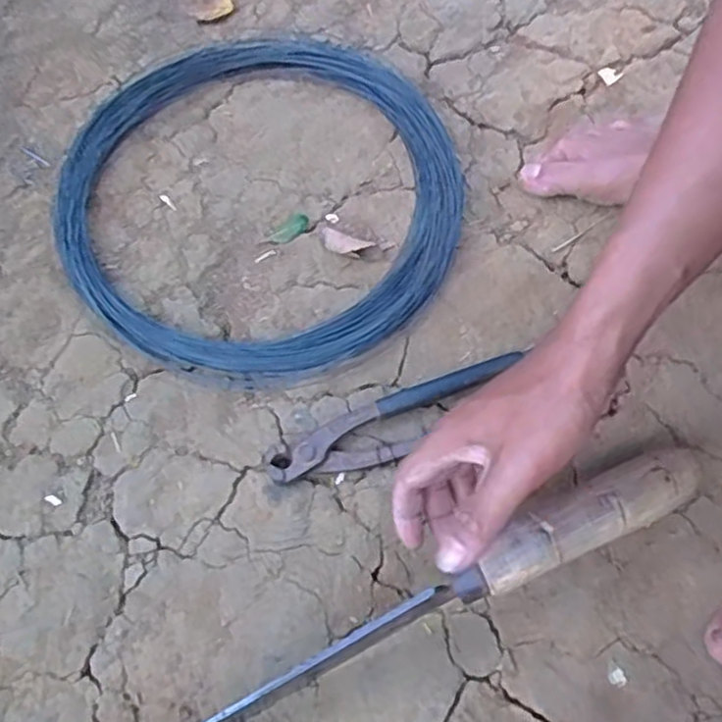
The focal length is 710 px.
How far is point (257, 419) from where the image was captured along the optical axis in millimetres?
509

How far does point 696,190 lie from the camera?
0.307 meters

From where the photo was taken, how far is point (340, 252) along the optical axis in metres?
0.559

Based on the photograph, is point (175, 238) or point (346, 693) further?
point (175, 238)

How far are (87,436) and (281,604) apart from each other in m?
0.186

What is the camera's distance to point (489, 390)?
36.1cm

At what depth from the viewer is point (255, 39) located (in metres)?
0.646

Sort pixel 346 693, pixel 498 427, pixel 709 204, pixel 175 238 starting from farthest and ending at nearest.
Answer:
pixel 175 238 → pixel 346 693 → pixel 498 427 → pixel 709 204

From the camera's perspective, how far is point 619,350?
33.6 centimetres

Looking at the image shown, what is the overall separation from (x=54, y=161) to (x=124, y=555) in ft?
1.139

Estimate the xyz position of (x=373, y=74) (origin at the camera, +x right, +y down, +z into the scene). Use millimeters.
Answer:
(11, -248, 612)

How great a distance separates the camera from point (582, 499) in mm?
395

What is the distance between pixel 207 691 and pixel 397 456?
19.0cm

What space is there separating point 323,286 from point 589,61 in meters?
0.321

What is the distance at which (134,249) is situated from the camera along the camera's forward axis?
569mm

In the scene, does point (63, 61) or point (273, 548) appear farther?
point (63, 61)

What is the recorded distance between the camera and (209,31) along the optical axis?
2.165 feet

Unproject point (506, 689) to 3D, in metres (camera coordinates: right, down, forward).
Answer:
(0.089, 0.201, 0.434)

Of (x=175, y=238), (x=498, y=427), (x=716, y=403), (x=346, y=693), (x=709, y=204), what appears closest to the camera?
(x=709, y=204)

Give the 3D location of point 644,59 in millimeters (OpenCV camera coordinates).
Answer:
(251, -267, 626)

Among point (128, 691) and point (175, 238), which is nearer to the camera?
point (128, 691)

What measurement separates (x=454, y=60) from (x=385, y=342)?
0.290 metres

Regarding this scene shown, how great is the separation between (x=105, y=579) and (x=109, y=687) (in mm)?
66
